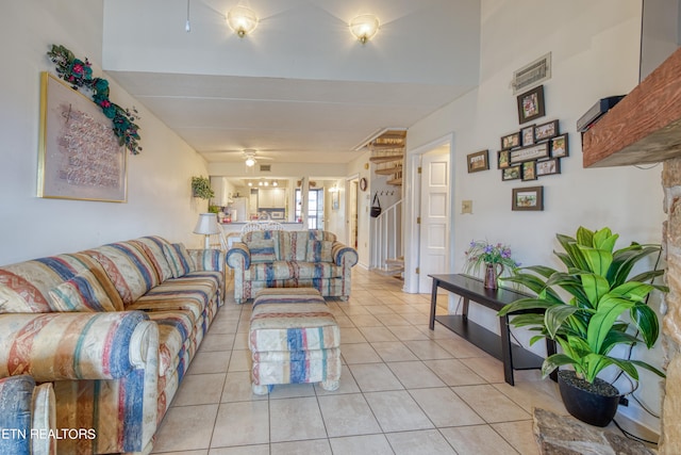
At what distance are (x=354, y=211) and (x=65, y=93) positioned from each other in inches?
235

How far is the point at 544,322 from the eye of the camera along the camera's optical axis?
63.7 inches

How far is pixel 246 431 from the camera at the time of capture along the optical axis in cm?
161

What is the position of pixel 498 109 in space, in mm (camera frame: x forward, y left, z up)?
(2799, -1416, 1059)

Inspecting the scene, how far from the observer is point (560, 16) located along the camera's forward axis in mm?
2211

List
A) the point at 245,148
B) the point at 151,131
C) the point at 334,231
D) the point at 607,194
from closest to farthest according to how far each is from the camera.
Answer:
the point at 607,194
the point at 151,131
the point at 245,148
the point at 334,231

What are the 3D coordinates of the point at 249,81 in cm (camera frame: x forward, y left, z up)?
(291, 85, 136)

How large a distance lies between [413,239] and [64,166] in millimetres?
3793

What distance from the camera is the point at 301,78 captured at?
2.86 meters

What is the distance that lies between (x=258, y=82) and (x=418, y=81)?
60.0 inches

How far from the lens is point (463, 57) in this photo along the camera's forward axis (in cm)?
303

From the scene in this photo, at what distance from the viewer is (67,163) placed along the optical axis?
86.9 inches

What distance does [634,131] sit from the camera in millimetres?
818

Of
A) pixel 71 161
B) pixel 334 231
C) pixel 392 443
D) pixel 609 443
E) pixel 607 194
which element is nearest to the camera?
pixel 609 443

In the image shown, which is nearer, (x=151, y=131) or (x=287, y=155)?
(x=151, y=131)

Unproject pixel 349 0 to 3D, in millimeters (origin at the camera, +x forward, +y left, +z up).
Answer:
(2816, -82, 2044)

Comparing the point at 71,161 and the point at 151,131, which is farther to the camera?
the point at 151,131

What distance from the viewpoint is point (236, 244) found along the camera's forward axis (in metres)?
4.27

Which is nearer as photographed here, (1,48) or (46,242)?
(1,48)

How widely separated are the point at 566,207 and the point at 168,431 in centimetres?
275

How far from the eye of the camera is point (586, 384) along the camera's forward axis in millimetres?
1674

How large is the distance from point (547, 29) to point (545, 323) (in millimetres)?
2172

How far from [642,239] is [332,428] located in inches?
76.4
